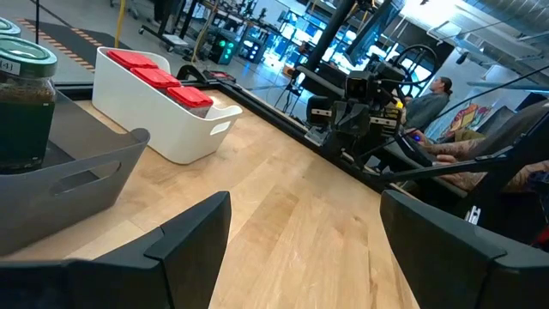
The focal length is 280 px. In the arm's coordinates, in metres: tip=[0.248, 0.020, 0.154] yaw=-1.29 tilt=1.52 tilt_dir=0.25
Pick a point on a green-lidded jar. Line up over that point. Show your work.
Green-lidded jar: pixel (27, 60)
Spot straight below the gripper: below the picture
Gap right in the picture ≈ -0.193 m
Gap up in the picture ≈ 0.123 m
Picture right, in the arm's axes = (cos(yaw), sin(yaw)) = (cos(-1.29), sin(-1.29)) = (0.277, -0.961)
Picture up, in the arm's axes = (-sin(yaw), cos(yaw)) = (0.961, 0.277)
Move = gap right * picture right + gap up * picture up = -0.193 * (0.277, -0.961) + 0.123 * (0.961, 0.277) = (0.065, 0.220) m
Target = tip + move = (0.248, 0.020) + (0.065, 0.220) = (0.313, 0.240) m
Length of the move = sqrt(0.065^2 + 0.220^2) = 0.229 m
Lined up before the move (within 0.02 m)? 0.229 >= 0.02, so no
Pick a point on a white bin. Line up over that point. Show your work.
White bin: pixel (187, 136)
Spot straight below the gripper: below the picture
Gap right in the picture ≈ -0.084 m
Gap up in the picture ≈ 0.257 m
Picture right, in the arm's axes = (cos(yaw), sin(yaw)) = (cos(-1.29), sin(-1.29)) = (0.277, -0.961)
Picture up, in the arm's axes = (-sin(yaw), cos(yaw)) = (0.961, 0.277)
Move = gap right * picture right + gap up * picture up = -0.084 * (0.277, -0.961) + 0.257 * (0.961, 0.277) = (0.224, 0.152) m
Target = tip + move = (0.248, 0.020) + (0.224, 0.152) = (0.472, 0.172) m
Length of the move = sqrt(0.224^2 + 0.152^2) = 0.271 m
Lined up before the move (within 0.02 m)? 0.271 >= 0.02, so no
